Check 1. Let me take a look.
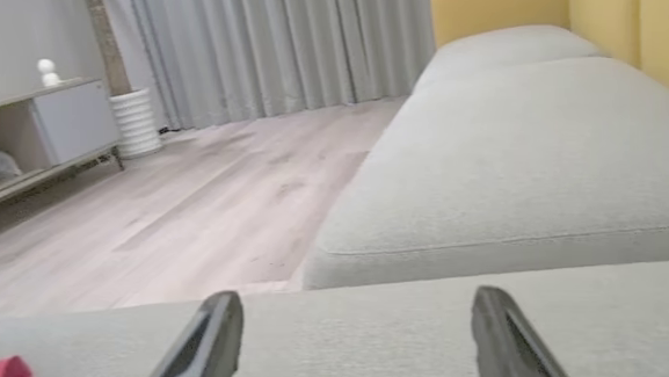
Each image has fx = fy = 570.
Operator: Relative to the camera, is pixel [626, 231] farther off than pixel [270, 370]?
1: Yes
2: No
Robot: 1
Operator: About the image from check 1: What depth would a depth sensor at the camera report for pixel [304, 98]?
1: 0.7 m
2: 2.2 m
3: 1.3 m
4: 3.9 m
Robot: 4
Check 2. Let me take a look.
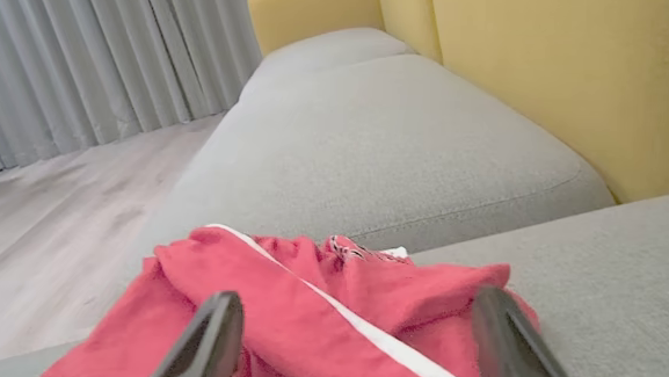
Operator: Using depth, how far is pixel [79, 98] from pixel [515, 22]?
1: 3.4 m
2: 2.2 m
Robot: 1
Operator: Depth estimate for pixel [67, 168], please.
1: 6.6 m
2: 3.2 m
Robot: 2
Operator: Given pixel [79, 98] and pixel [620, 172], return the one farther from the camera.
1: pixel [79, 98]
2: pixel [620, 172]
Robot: 1
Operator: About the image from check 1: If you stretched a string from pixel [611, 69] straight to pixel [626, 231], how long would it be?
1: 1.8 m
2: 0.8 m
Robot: 2
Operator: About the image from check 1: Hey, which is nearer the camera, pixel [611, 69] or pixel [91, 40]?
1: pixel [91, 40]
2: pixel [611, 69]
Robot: 2
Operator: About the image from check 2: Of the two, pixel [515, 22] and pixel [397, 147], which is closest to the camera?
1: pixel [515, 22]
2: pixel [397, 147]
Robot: 2
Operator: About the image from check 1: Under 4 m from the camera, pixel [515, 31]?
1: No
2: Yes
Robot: 2
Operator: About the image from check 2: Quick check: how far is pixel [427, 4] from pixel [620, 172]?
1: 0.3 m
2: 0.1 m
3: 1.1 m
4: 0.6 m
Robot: 3
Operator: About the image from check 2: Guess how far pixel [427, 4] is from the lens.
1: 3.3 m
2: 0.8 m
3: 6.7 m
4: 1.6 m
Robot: 4
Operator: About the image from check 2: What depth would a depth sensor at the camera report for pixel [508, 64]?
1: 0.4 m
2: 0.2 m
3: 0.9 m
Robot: 3
